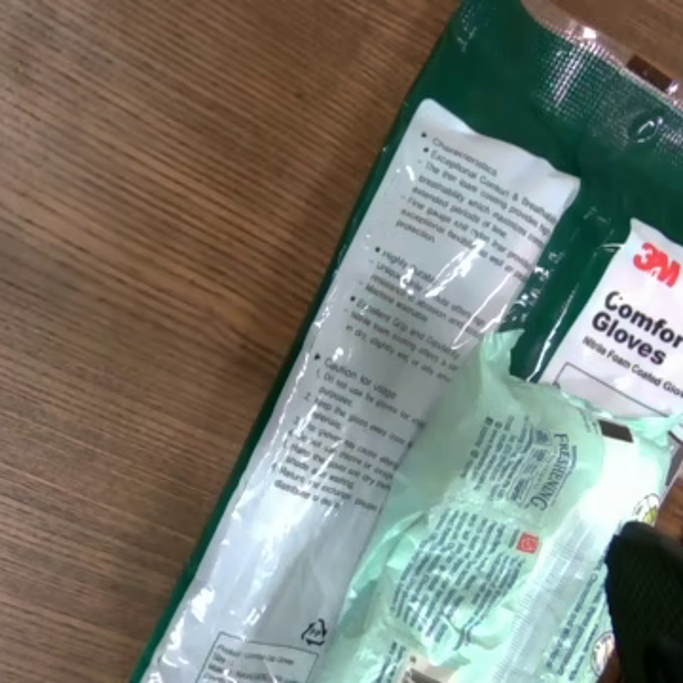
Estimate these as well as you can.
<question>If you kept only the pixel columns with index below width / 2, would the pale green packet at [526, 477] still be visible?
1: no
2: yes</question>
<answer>1</answer>
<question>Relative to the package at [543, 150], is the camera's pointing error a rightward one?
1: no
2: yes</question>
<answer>1</answer>
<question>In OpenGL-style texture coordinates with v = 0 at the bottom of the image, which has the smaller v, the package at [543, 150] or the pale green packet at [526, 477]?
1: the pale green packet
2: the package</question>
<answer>1</answer>
